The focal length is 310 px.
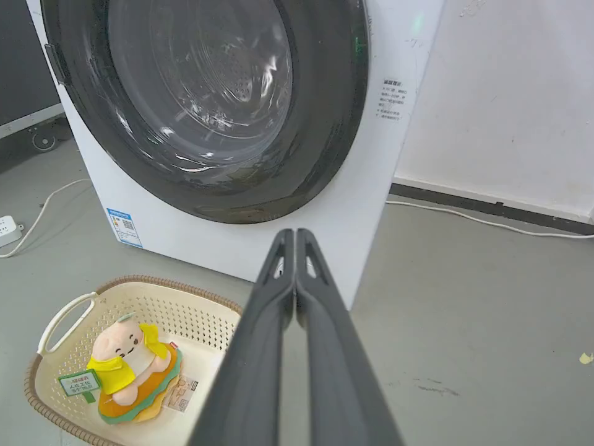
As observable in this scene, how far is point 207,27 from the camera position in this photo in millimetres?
435

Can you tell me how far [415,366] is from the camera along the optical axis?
1.990ft

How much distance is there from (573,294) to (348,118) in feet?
2.690

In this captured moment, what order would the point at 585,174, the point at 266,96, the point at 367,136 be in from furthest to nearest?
the point at 585,174 > the point at 266,96 > the point at 367,136

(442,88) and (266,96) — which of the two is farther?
(442,88)

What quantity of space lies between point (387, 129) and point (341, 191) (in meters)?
0.116

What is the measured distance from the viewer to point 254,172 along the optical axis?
46.3 centimetres

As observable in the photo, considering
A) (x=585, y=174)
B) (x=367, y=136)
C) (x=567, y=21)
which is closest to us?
(x=367, y=136)

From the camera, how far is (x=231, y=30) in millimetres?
421

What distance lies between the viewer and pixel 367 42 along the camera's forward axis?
308 millimetres

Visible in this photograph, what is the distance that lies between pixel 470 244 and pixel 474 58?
0.497 meters

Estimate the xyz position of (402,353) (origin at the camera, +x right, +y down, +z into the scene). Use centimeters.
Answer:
(21.6, 26.7, 62.7)

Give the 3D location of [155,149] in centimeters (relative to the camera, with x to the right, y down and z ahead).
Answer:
(-24.5, -12.8, 51.3)

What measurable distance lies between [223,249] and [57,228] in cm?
56.0

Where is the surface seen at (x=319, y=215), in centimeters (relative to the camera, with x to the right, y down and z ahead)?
(3.7, -1.3, 51.4)

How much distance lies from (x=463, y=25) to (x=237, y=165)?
0.672 metres

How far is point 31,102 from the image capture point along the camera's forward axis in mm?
1014

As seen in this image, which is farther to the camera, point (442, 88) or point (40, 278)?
point (442, 88)

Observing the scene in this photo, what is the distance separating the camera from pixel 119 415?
1.473 ft

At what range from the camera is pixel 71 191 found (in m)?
0.976

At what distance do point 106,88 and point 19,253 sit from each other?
591mm

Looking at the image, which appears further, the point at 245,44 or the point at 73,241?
the point at 73,241

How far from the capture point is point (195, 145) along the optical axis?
530 millimetres
